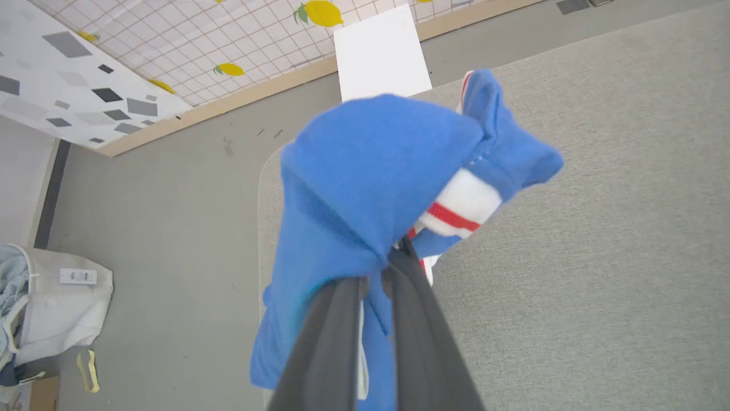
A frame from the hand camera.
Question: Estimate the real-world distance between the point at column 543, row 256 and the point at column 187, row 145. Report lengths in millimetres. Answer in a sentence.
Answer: The distance separating the point at column 543, row 256 and the point at column 187, row 145 is roughly 1192mm.

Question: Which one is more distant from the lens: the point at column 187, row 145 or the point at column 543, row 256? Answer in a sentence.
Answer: Of the point at column 187, row 145 and the point at column 543, row 256, the one farther from the camera is the point at column 187, row 145.

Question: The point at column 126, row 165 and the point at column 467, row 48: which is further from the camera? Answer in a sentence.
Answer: Given the point at column 126, row 165 and the point at column 467, row 48, the farther one from the lens is the point at column 126, row 165.

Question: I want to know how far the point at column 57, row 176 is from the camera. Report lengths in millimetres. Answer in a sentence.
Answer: The range from the camera to the point at column 57, row 176 is 1287mm.

